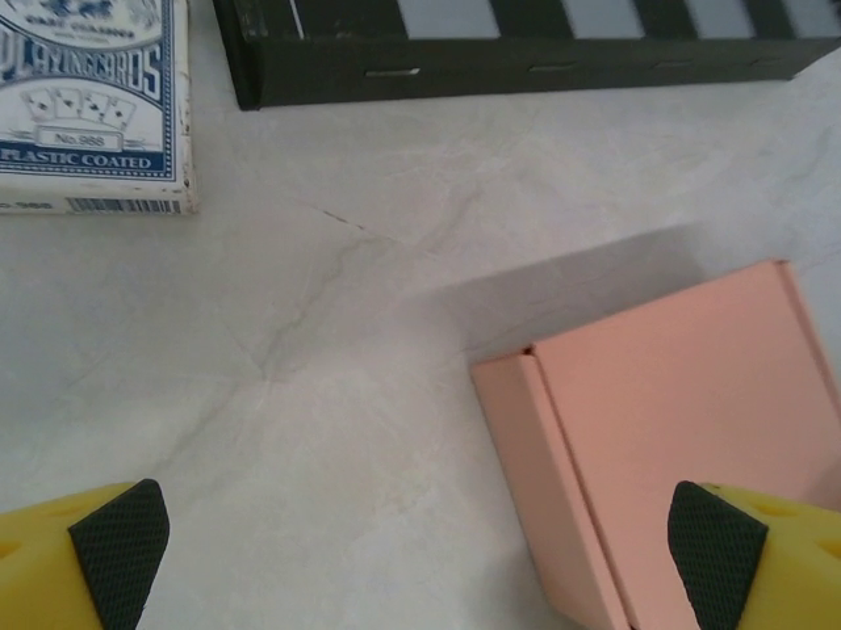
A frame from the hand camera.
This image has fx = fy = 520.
The hand-frame displacement from the fingertips to the blue-and-white card pack seen at x=92, y=99 is 4.1 in to the left, 2.5 in up and 4.3 in forward.
The left/right displacement of the paper box seen at x=683, y=395 relative to the tool tip is 4.0 in to the right.
The paper box seen at x=683, y=395 lies ahead of the gripper tips, along the gripper axis, by 3.7 in.
